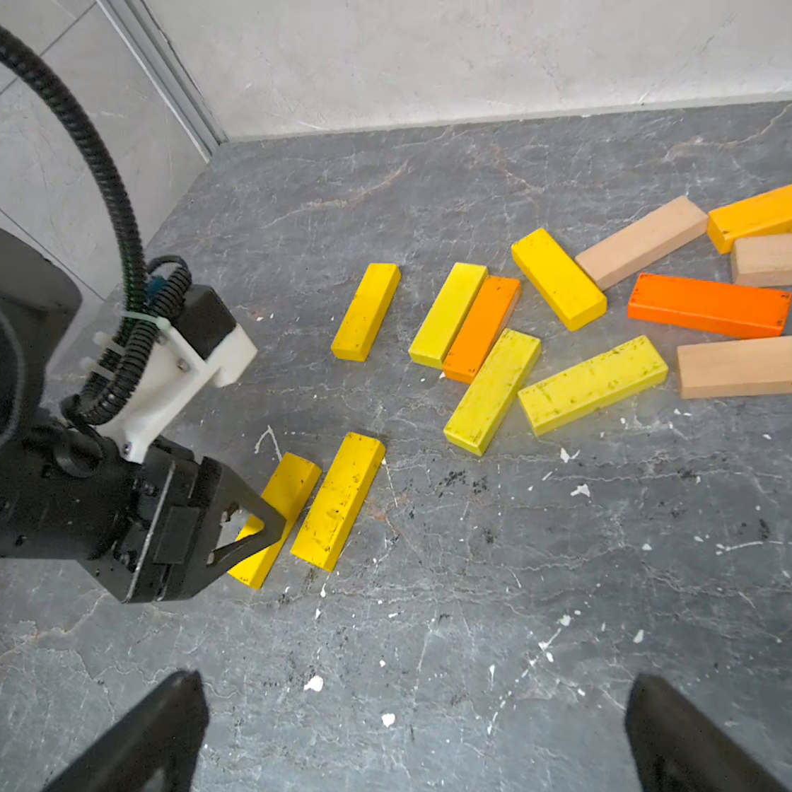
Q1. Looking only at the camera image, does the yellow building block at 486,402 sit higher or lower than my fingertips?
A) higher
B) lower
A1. A)

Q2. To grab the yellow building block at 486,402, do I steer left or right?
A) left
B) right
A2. B)

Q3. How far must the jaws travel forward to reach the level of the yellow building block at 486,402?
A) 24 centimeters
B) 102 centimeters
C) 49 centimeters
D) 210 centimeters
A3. A)

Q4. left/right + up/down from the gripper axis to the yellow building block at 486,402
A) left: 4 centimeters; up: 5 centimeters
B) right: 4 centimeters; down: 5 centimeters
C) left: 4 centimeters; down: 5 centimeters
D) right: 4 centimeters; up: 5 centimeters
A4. B)

